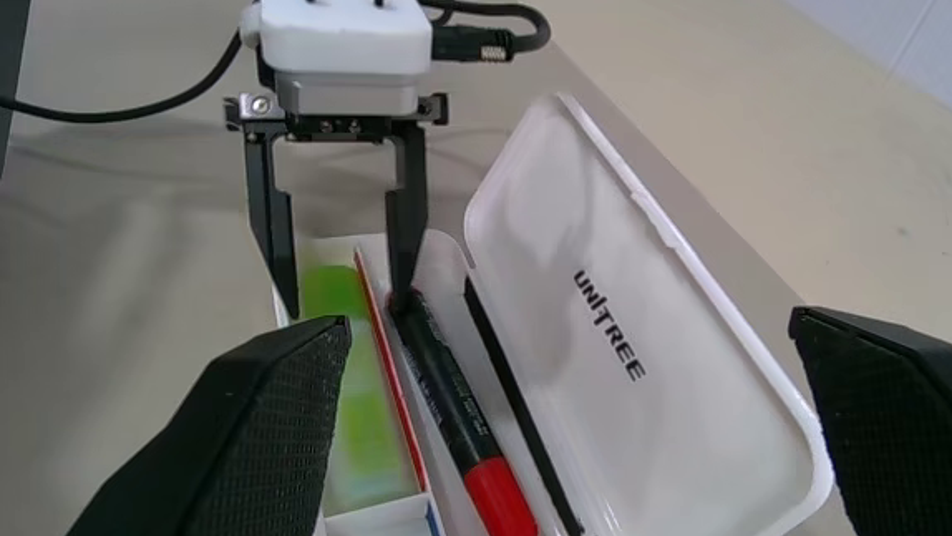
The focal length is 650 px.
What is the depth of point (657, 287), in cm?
22.5
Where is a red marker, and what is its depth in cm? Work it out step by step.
Location: (488, 477)
Opposite edges: (443, 435), (483, 415)
Size in pixels = √((483 - 443)² + (435 - 415)²) = 45 px
True size ≈ 1.7 cm
Depth = focal length × true size / size in pixels = 650 × 1.7 / 45 = 24.6 cm
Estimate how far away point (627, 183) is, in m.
0.24
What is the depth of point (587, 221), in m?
0.26
